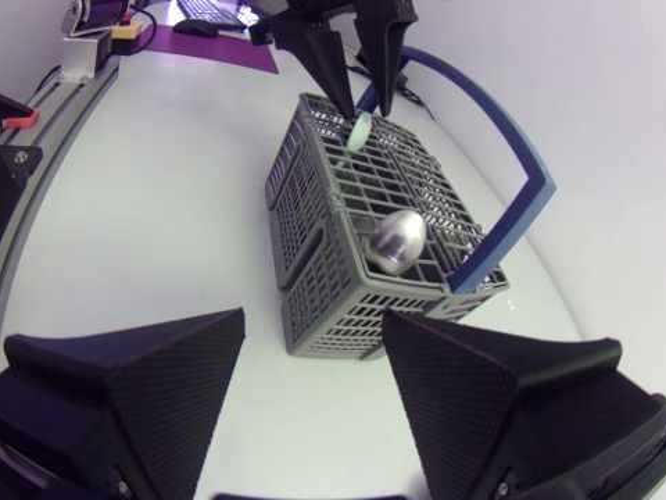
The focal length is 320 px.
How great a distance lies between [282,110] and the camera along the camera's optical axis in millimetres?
507

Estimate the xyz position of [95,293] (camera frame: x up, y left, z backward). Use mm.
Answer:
(-36, 182, -191)

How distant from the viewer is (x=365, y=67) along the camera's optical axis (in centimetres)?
105.2

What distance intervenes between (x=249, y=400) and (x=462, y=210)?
236 mm

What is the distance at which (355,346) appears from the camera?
236 millimetres

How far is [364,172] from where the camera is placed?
235 mm

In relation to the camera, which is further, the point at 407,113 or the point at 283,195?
the point at 407,113

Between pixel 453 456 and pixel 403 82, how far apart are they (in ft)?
3.889

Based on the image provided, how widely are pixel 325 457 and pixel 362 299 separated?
13.0cm

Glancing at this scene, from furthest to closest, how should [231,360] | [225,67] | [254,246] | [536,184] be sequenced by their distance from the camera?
[225,67], [254,246], [536,184], [231,360]

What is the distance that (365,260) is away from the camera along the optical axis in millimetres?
171

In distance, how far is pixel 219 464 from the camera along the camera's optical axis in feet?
0.536

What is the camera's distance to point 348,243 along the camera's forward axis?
0.175 m

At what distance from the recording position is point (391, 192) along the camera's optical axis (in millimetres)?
225

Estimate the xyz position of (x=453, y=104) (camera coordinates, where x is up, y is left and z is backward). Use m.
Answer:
(0.458, -0.390, -0.883)

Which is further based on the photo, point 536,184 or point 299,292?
point 299,292

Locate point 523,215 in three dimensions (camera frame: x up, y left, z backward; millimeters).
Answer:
(17, -104, -149)

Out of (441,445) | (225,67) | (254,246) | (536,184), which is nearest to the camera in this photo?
(441,445)

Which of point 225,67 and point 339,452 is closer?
point 339,452

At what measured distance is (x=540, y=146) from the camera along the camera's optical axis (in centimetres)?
63.3

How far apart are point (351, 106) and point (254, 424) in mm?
244

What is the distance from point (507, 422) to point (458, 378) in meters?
0.019

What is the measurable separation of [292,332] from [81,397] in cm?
20.5
